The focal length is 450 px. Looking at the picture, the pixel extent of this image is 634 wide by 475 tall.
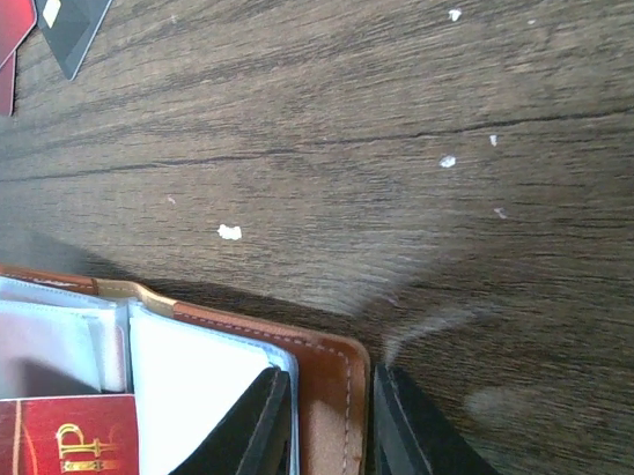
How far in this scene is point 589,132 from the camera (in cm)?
7.2

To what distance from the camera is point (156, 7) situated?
0.130 meters

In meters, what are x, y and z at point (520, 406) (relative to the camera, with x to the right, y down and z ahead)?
(0.038, 0.031, 0.083)

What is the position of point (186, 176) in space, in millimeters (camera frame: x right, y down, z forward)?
(-37, -18, 129)

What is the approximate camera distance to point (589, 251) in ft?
0.243

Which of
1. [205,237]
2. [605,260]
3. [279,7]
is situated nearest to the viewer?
[605,260]

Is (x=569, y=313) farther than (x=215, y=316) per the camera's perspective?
No

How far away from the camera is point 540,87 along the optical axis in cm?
7.6

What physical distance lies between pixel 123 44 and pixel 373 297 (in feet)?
0.368

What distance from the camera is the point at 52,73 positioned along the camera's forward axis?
16.7 cm

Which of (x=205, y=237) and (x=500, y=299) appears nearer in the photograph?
(x=500, y=299)

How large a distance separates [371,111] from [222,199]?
0.160 feet

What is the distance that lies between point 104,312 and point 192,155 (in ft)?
0.191

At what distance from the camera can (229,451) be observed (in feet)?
0.201

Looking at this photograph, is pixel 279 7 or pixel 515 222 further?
pixel 279 7

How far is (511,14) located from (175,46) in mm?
91

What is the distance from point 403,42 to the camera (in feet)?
0.292

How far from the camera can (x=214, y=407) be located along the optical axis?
12.0cm

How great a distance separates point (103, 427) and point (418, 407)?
0.369ft

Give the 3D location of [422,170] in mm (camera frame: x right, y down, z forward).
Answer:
(21, -13, 89)

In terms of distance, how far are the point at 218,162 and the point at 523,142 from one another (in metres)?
0.076

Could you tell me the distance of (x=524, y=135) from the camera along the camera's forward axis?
0.078 m

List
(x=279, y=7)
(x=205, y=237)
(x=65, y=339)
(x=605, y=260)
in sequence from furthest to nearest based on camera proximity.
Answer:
(x=65, y=339) > (x=205, y=237) > (x=279, y=7) > (x=605, y=260)
